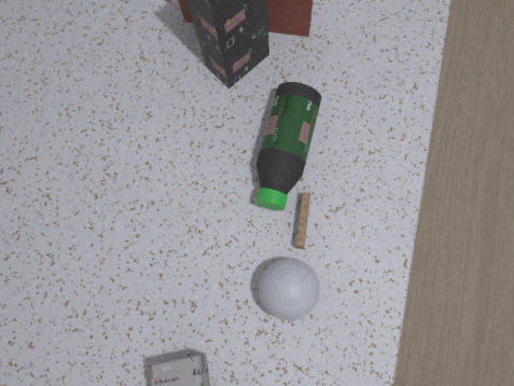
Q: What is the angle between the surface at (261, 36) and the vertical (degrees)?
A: 0°
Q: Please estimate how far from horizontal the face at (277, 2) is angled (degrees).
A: 90°
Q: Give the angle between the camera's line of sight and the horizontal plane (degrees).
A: 74°
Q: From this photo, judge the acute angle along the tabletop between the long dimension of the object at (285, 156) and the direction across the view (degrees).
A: 75°
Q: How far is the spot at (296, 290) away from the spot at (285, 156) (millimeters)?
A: 128 mm
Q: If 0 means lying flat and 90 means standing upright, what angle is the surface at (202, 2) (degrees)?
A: 90°
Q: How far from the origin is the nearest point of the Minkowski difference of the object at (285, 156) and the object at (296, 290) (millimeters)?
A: 49 mm
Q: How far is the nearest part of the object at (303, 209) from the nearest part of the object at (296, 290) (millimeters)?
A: 16 mm
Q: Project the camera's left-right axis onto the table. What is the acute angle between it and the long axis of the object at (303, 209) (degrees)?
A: 81°
